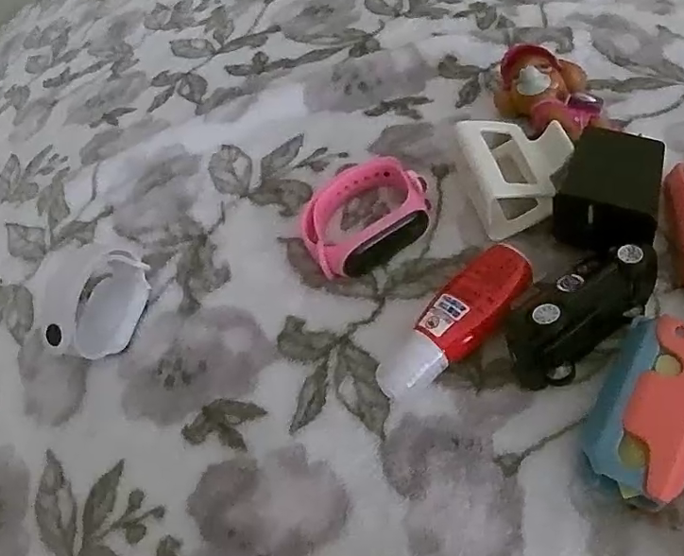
Q: What depth does the camera see the spot at pixel (428, 365) at?
A: About 210 millimeters.
Q: What depth does the camera see the spot at pixel (473, 502) at?
A: About 190 millimeters.
Q: What depth does the camera see the spot at pixel (247, 484) at?
A: About 212 millimeters.
Q: What depth does the camera see the spot at pixel (465, 82) at?
A: About 323 millimeters.
Q: What depth does the camera see the spot at pixel (585, 196) at?
A: About 211 millimeters.
Q: What depth does the camera see the spot at pixel (73, 132) at?
A: About 395 millimeters.
Q: How far from the camera would you say the spot at pixel (613, 86) is?
A: About 301 millimeters.
